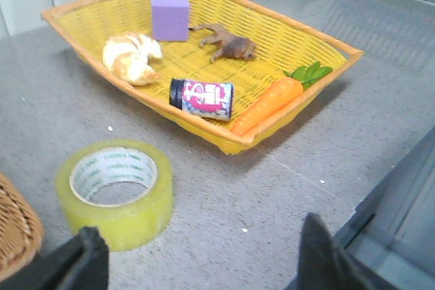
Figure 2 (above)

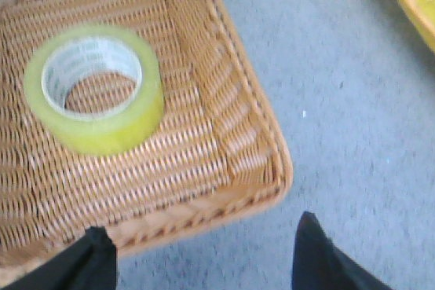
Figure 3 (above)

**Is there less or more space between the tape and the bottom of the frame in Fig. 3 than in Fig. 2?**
more

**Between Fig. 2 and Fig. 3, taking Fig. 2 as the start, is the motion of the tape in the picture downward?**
no

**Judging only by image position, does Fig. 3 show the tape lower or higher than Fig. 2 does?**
higher

